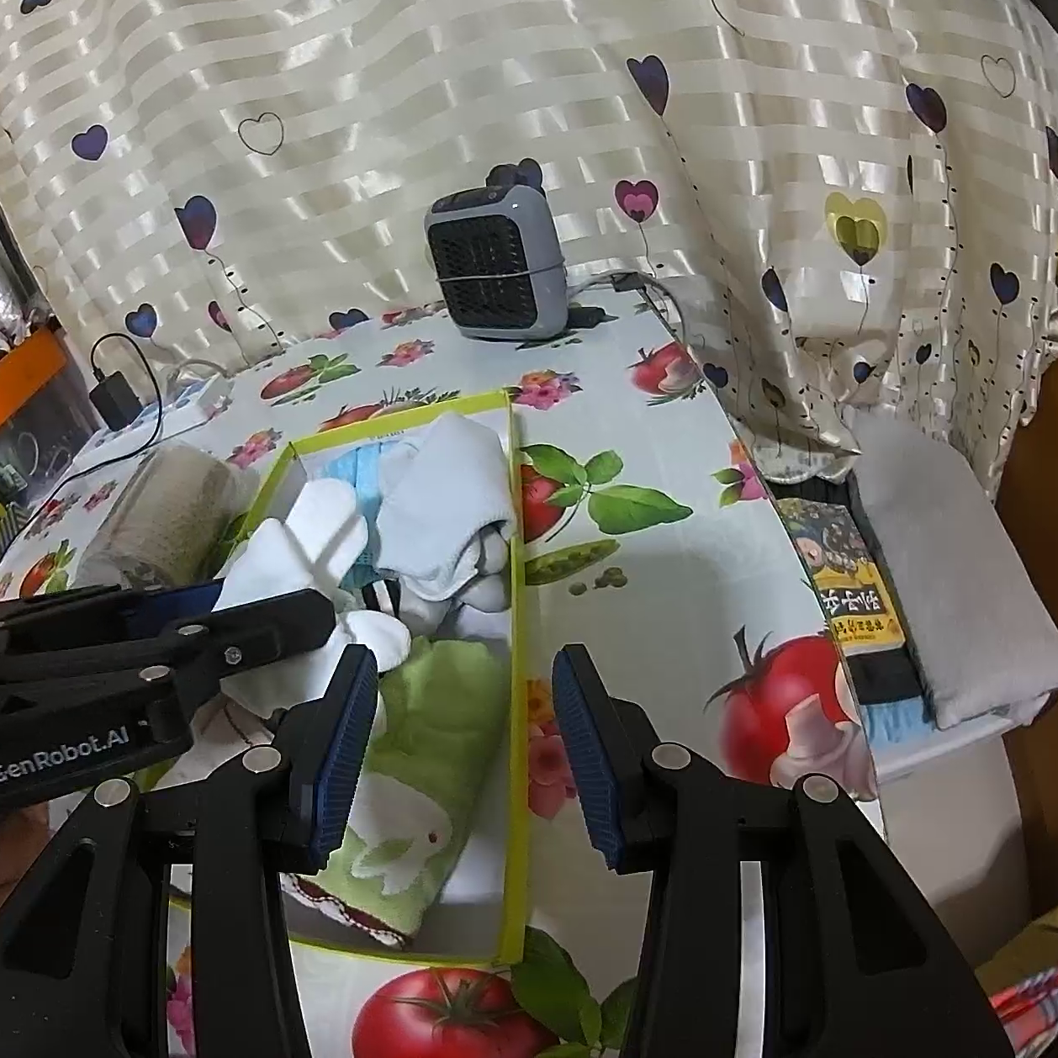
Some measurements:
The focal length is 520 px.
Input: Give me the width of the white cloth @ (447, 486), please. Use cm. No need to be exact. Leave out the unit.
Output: 5
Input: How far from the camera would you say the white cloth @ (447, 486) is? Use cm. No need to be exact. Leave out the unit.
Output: 19
